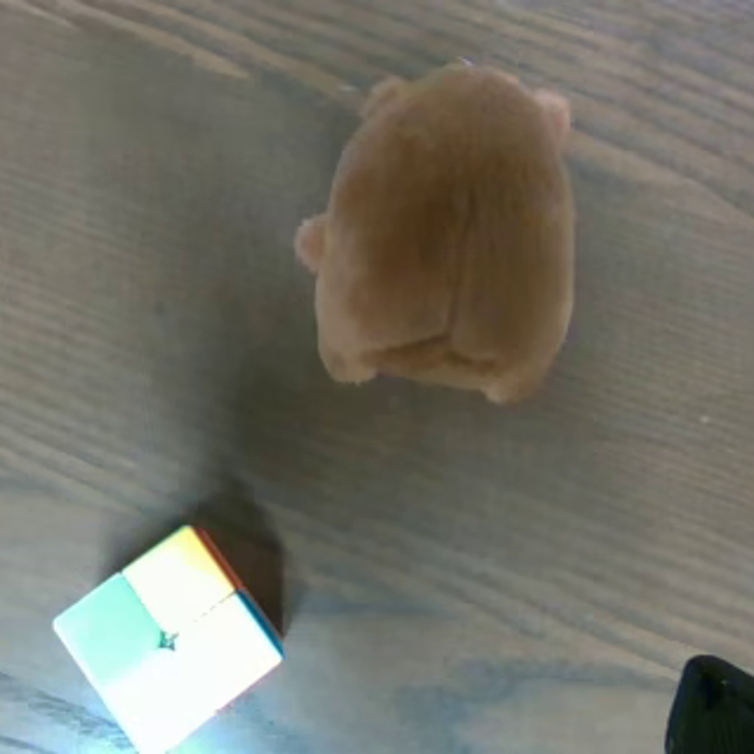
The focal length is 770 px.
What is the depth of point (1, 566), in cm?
27.6
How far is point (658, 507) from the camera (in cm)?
28.6
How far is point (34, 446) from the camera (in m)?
0.284
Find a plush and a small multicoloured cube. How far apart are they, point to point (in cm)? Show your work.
Plush: at (437, 248), depth ≈ 22.3 cm
Small multicoloured cube: at (168, 637), depth ≈ 22.2 cm
Difference in the image plane ≈ 13.7 cm
Depth difference = 22.3 - 22.2 = 0.1 cm
Total distance = √(difference in the image plane² + depth difference²) = √(13.7² + 0.1²) = 13.7 cm
